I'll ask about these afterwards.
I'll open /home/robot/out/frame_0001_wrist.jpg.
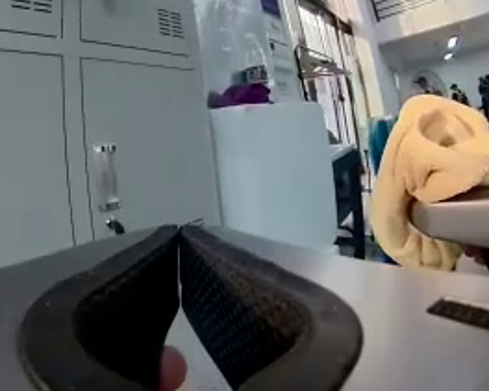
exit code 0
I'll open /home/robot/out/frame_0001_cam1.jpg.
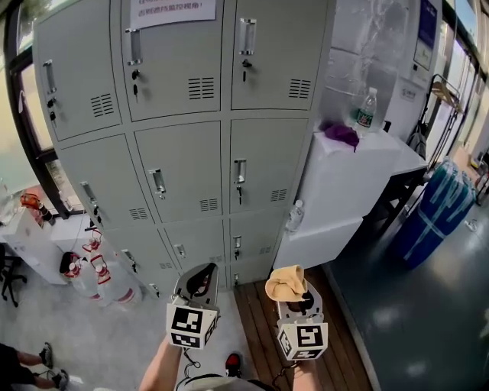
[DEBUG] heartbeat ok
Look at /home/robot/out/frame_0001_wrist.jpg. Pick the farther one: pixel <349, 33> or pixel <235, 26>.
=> pixel <349, 33>
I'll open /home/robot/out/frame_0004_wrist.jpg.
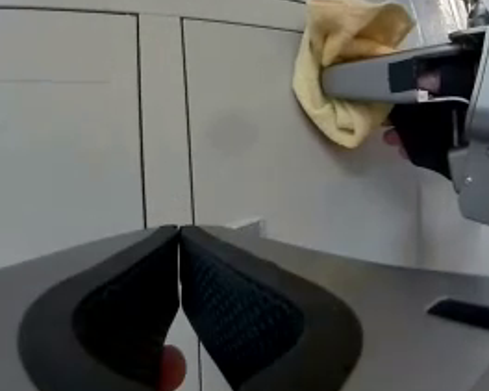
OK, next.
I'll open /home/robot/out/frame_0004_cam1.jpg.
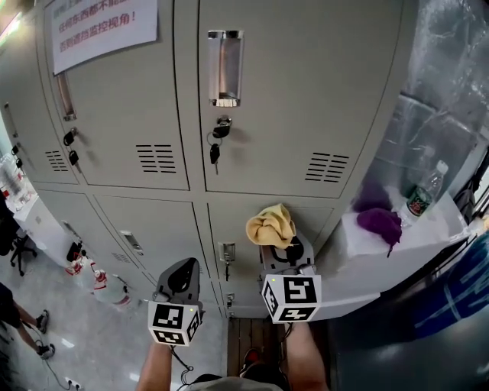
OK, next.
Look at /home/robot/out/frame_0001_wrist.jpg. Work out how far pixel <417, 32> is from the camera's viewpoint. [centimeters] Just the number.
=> 481.9
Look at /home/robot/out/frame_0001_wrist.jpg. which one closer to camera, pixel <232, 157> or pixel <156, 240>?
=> pixel <156, 240>
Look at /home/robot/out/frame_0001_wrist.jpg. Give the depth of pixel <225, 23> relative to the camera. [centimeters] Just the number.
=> 70.7
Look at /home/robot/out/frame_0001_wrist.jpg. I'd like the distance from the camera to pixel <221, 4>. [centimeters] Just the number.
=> 69.0
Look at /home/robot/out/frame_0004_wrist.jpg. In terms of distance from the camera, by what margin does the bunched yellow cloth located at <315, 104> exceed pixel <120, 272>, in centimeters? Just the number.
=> 13.8
